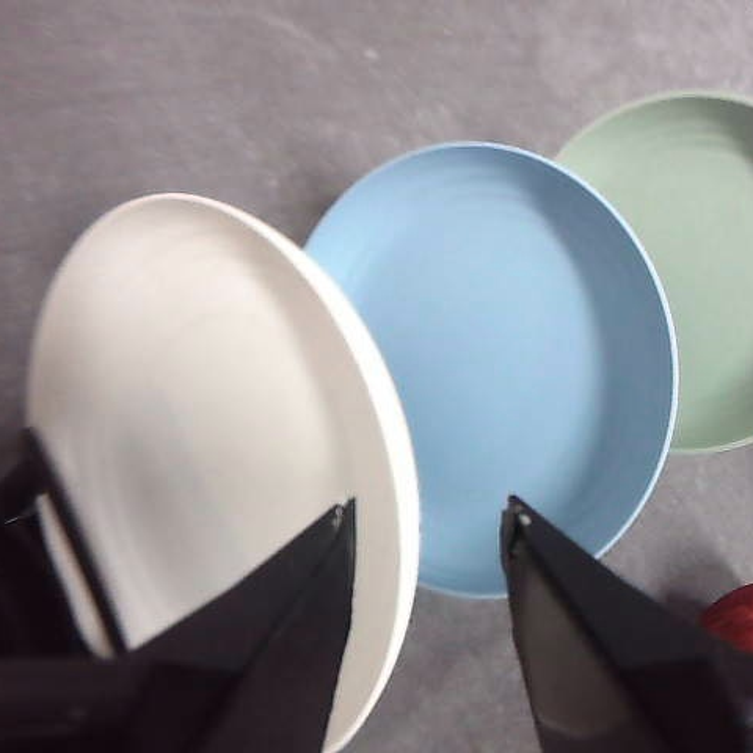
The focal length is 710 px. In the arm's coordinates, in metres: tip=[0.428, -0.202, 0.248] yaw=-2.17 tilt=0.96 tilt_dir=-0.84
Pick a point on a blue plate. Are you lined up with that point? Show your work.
Blue plate: at (507, 294)
Spot straight below the gripper: (265, 704)
Offset right in the picture ≈ 0.074 m
Offset up in the picture ≈ 0.156 m
Picture right, in the arm's axes = (cos(yaw), sin(yaw)) = (cos(-2.17), sin(-2.17)) = (-0.564, -0.826)
Picture up, in the arm's axes = (-sin(yaw), cos(yaw)) = (0.826, -0.564)
Move = offset right × picture right + offset up × picture up = 0.074 × (-0.564, -0.826) + 0.156 × (0.826, -0.564) = (0.087, -0.149) m
Goal = tip + move = (0.428, -0.202) + (0.087, -0.149) = (0.515, -0.351) m
Distance to move = √(0.087² + (-0.149)²) = 0.173 m
Lined up (within 0.02 m)? 0.173 ≥ 0.02, so no
